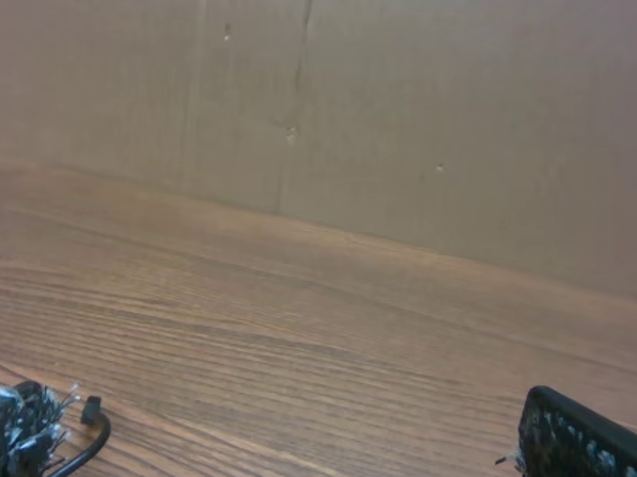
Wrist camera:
The image puts the point at x=350, y=55 at a depth of 22.2 in.
The depth of the point at x=187, y=466 is 11.1 in.
In this image, the point at x=427, y=257 is behind the point at x=585, y=382 by roughly 7.1 in.
